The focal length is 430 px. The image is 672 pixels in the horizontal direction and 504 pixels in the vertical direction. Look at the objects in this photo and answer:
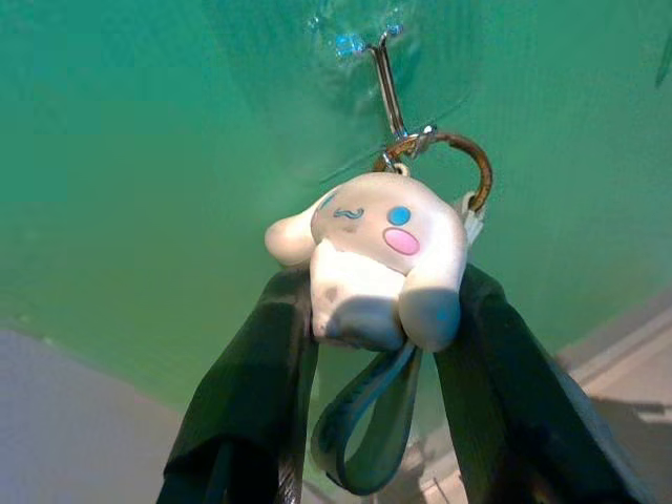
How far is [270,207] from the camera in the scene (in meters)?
0.111

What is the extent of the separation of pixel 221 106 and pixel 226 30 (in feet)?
0.050

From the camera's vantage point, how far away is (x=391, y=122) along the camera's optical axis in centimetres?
9.9

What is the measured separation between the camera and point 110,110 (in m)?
0.085

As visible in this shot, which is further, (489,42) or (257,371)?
(489,42)

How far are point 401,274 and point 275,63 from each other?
0.052 meters

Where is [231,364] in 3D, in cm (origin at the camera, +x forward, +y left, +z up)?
(6.6, 1.7, -1.8)

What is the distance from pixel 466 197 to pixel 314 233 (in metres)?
0.037

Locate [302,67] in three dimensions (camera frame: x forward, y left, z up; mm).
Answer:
(93, 8, 40)

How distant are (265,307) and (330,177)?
0.047m

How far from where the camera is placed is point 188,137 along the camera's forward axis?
9.4cm

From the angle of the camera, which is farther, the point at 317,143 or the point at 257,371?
the point at 317,143

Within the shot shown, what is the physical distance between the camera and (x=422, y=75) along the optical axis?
100 millimetres

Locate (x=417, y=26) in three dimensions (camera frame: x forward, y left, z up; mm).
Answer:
(93, -17, 49)

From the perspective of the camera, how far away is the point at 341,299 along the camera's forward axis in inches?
3.19

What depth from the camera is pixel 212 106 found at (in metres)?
0.092

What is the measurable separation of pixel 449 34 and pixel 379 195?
0.144 feet

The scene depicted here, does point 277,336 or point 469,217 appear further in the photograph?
point 469,217

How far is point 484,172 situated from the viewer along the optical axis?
0.101 metres

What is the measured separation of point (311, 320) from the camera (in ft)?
0.269

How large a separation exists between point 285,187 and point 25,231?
5.8cm
